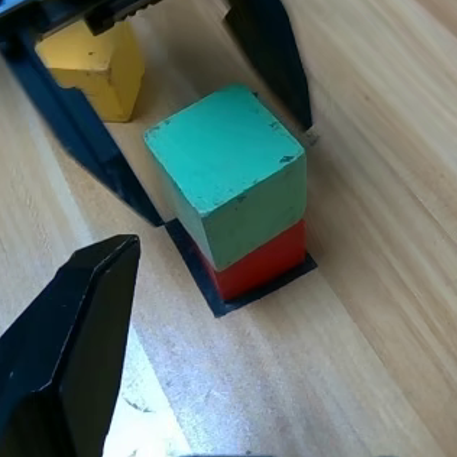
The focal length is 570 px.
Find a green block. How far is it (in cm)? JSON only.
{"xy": [233, 165], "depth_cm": 18.7}
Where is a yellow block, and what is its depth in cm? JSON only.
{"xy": [97, 64], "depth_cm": 26.3}
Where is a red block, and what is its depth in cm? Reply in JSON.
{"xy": [281, 255], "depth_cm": 23.4}
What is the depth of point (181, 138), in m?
0.19
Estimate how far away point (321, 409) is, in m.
0.21
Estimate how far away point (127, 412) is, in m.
0.22
